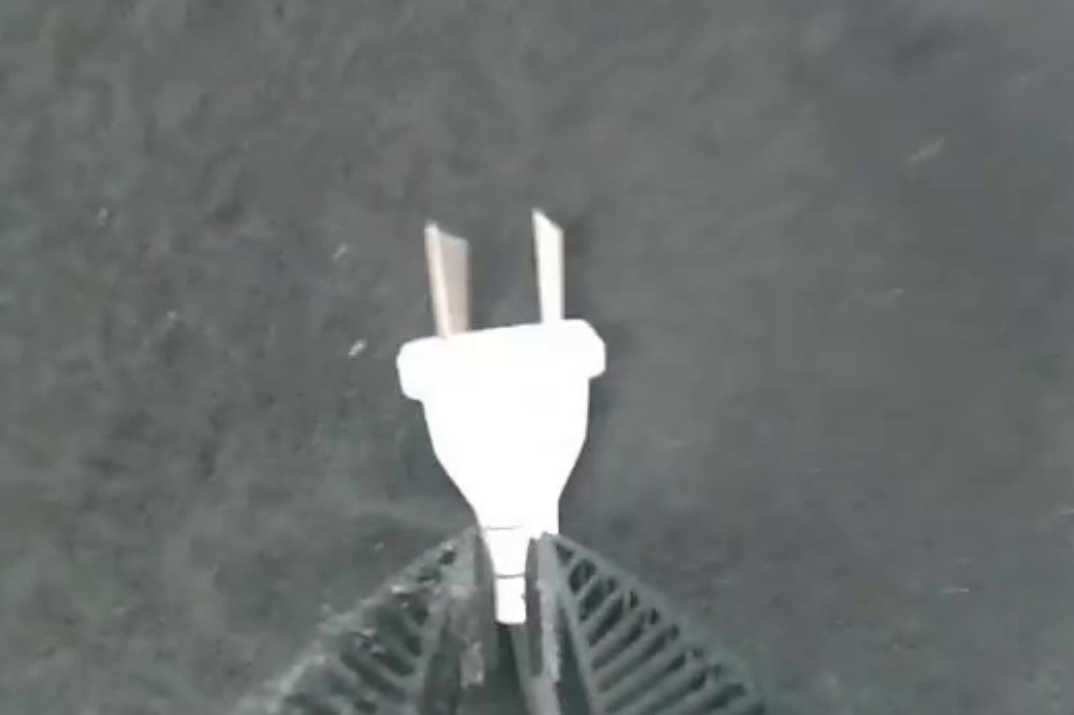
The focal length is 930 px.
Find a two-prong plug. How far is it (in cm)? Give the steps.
Position in the image: (501, 396)
Edges: (431, 439), (599, 376)
Apparent size = sqrt((599 - 431)^2 + (439 - 376)^2) = 179 px
Actual size ≈ 2.5 cm
Depth = focal length * actual size / apparent size = 930 * 2.5 / 179 = 13.0 cm
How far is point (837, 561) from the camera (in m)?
0.147
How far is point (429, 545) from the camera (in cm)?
12.7
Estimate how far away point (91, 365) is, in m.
0.112
